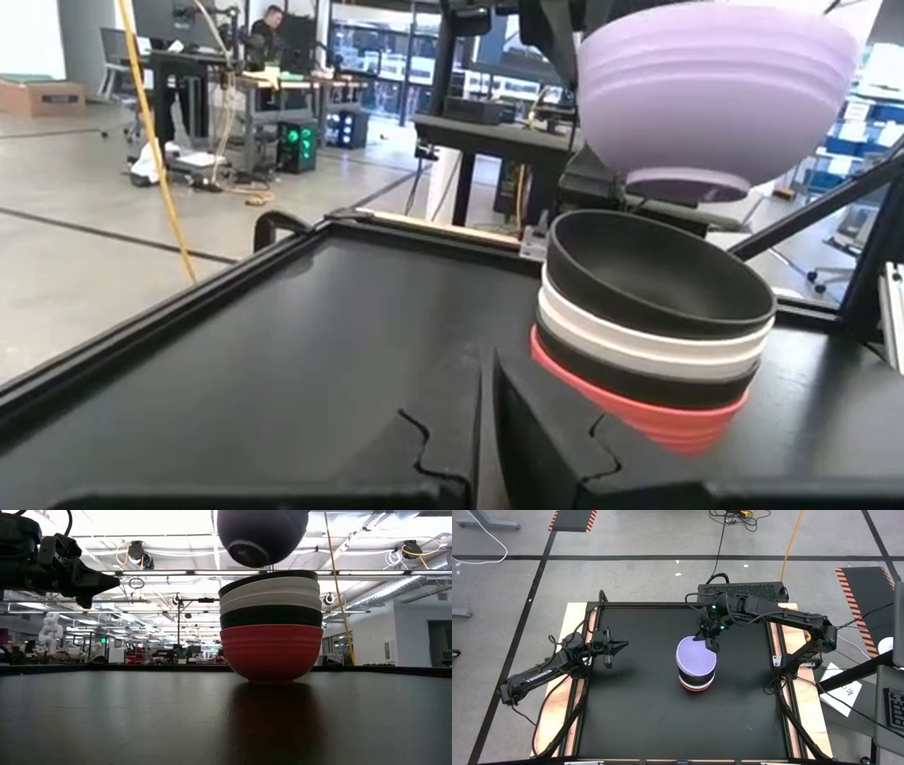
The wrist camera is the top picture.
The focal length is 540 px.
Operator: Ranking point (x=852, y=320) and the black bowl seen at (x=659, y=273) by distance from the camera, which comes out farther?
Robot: Point (x=852, y=320), it's more distant.
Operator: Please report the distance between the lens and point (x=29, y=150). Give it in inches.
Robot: Looks like 181.0in.
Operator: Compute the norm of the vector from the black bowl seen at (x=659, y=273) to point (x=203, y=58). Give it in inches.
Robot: Roughly 183.5in.
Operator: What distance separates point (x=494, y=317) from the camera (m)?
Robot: The depth is 0.610m.
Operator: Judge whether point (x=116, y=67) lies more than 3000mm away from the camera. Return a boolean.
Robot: true
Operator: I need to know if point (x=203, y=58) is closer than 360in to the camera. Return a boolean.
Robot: true
